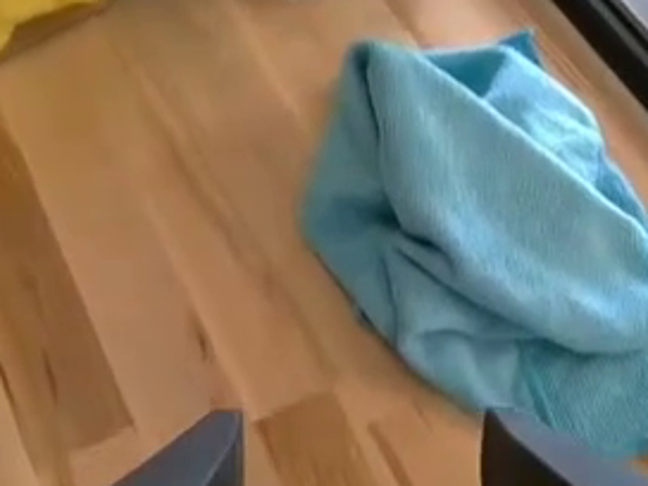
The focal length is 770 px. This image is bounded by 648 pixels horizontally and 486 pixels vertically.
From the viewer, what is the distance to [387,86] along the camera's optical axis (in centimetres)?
34.8

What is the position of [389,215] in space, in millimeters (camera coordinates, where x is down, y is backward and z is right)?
(-12, -354, 30)

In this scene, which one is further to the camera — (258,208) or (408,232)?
(258,208)

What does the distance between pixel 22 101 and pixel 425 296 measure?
0.228m

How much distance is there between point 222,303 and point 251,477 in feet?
0.265

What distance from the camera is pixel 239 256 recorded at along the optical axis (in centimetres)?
36.3

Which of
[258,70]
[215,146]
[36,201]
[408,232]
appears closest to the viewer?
[408,232]

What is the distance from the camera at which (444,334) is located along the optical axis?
337 mm

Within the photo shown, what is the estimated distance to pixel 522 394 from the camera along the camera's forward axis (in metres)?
0.337

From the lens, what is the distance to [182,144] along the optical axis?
39.4cm

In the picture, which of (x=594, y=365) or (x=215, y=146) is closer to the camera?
(x=594, y=365)

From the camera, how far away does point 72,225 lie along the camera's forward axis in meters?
0.361

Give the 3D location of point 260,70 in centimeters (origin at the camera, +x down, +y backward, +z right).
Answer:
(-9.3, -42.6, -3.4)

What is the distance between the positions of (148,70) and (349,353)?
0.625 ft

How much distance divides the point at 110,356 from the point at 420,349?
0.134m

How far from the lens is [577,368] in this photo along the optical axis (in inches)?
13.66

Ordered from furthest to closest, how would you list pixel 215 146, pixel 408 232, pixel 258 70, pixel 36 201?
pixel 258 70
pixel 215 146
pixel 36 201
pixel 408 232

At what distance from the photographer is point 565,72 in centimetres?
45.1

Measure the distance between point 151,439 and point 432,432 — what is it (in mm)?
119

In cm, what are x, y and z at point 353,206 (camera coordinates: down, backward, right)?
(-1.6, -35.9, 1.4)

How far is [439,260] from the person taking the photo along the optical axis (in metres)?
0.334

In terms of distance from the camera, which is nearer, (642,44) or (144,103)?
(144,103)

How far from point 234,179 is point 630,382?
0.684 feet
